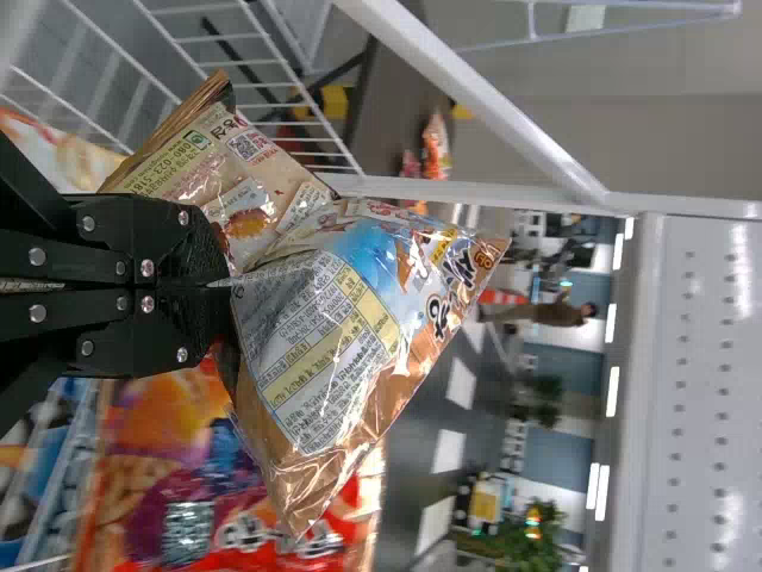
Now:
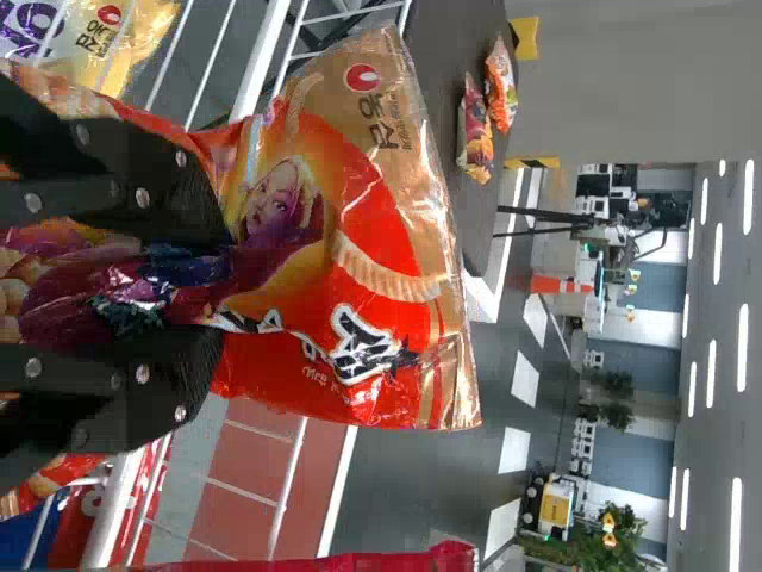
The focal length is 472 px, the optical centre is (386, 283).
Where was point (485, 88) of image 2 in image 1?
[422, 155]
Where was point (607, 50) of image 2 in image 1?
[531, 115]
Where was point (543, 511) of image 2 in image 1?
[473, 508]
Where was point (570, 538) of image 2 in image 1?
[499, 532]
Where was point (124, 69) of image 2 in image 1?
hidden
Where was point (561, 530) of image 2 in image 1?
[488, 525]
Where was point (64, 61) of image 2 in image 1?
hidden
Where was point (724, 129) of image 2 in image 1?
[624, 188]
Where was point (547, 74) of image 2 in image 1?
[481, 128]
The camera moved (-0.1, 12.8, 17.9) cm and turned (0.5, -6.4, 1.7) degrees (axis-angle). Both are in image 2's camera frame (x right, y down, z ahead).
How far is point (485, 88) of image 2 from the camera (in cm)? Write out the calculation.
In image 1: (422, 155)
Lens distortion: small
With the camera's turn undone = (422, 155) rotated by (-0.5, 6.4, -1.7) degrees = (472, 156)
Shift in y = 156 − 88 = 68 px
Pixels from centre = 156 − 283 = -127 px
Depth = (focal length × move down − pixels from centre × move ahead) / shift = (472 × 12.8 − (-127) × 17.9) / 68 = (6041.6 − (-2273.3)) / 68 = 8314.9 / 68 = 122.3 cm
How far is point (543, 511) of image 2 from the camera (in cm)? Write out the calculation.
In image 1: (473, 508)
Lens distortion: small
With the camera's turn undone = (473, 508) rotated by (-0.5, 6.4, -1.7) degrees = (536, 516)
Shift in x = 536 − 543 = -7 px, too small to triangulate
Depth by eye ≈ 610.8 cm
